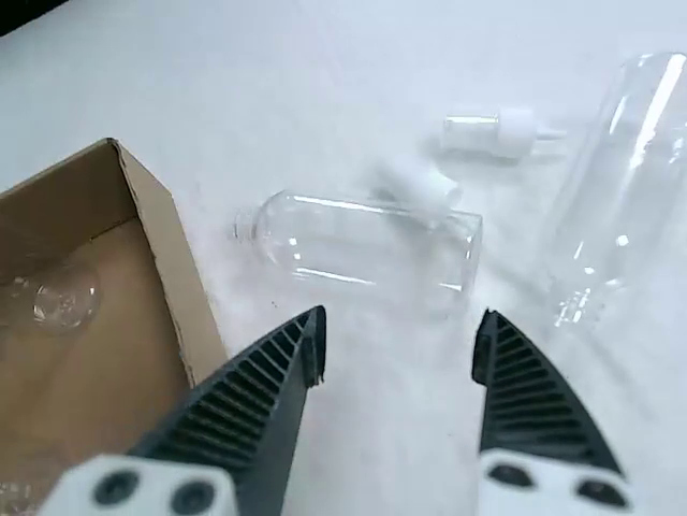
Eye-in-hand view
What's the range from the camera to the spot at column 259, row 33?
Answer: 0.313 meters
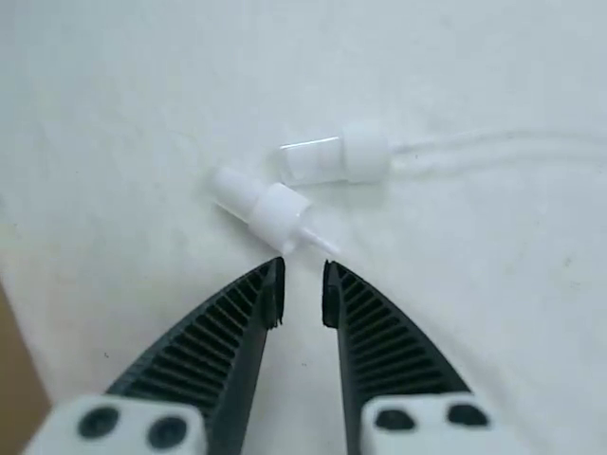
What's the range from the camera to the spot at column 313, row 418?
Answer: 0.156 meters
